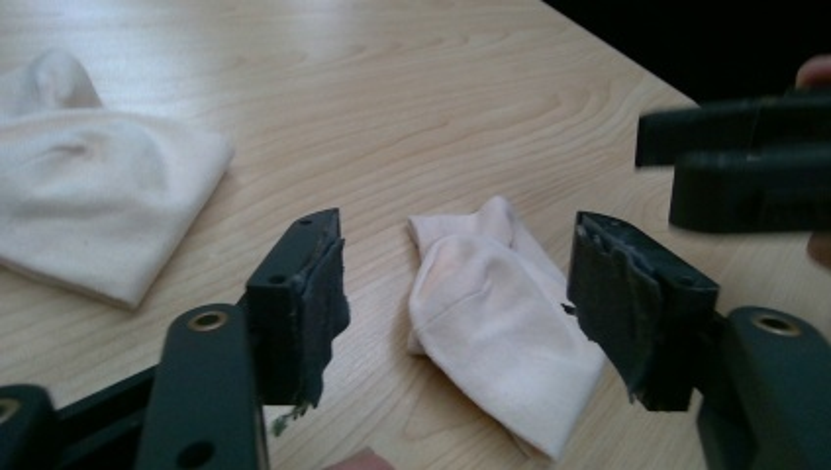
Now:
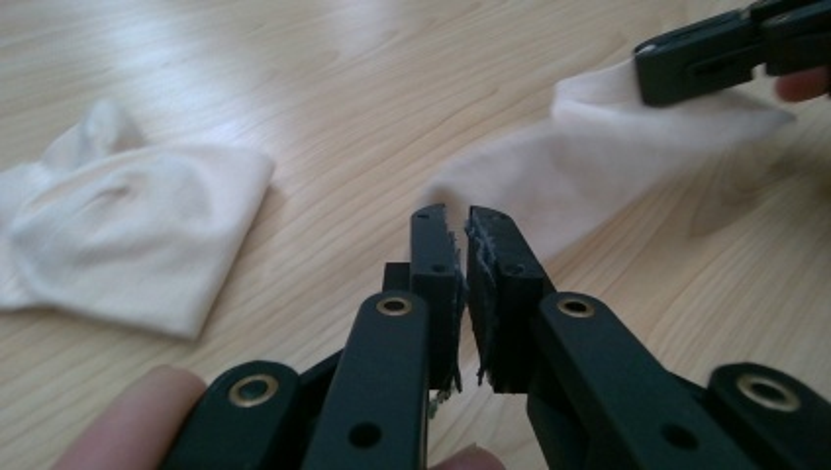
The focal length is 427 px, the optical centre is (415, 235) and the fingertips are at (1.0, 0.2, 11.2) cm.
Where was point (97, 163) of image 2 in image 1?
[45, 114]
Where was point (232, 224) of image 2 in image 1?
[188, 202]
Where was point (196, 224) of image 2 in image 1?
[153, 195]
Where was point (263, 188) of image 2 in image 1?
[221, 173]
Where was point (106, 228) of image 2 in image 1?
[57, 184]
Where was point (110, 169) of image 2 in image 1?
[64, 124]
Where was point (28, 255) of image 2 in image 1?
out of view
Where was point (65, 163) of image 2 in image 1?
[5, 107]
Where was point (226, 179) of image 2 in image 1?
[185, 156]
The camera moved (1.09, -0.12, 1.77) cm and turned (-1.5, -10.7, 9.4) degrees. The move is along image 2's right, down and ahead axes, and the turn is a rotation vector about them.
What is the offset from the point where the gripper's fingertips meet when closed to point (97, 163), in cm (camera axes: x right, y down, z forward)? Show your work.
In image 1: (45, 114)
Lens distortion: small
Corrected for the turn = (45, 114) rotated by (1.5, 10.7, -9.4) degrees = (152, 167)
Shift in x = 152 - 97 = 55 px
Pixels from centre = 152 - 415 = -263 px
Depth = (focal length * move right - pixels from centre * move ahead) / shift = (427 * 1.09 - (-263) * 1.77) / 55 = (465.43 - (-465.51)) / 55 = 930.94 / 55 = 16.9 cm
Right of the camera ~ -12.8 cm
Down from the camera ~ -2.9 cm
Offset = (right, down, depth) - fingertips = (-12.8, -2.9, 16.9) - (1.0, 0.2, 11.2) = (-13.8, -3.1, 5.7) cm
Between the fingers? no
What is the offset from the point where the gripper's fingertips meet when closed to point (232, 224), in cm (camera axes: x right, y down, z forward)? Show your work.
In image 1: (188, 202)
Lens distortion: small
Corrected for the turn = (188, 202) rotated by (1.5, 10.7, -9.4) degrees = (279, 222)
Shift in x = 279 - 232 = 47 px
Pixels from centre = 279 - 415 = -136 px
Depth = (focal length * move right - pixels from centre * move ahead) / shift = (427 * 1.09 - (-136) * 1.77) / 47 = (465.43 - (-240.72)) / 47 = 706.15 / 47 = 15.0 cm
Right of the camera = (x - centre x) * depth / focal length = (232 - 415) * 15.0 / 427 = -6.4 cm
Down from the camera = (y - centre y) * depth / focal length = (224 - 235) * 15.0 / 427 = -0.4 cm
Offset = (right, down, depth) - fingertips = (-6.4, -0.4, 15.0) - (1.0, 0.2, 11.2) = (-7.4, -0.6, 3.8) cm
Between the fingers? no
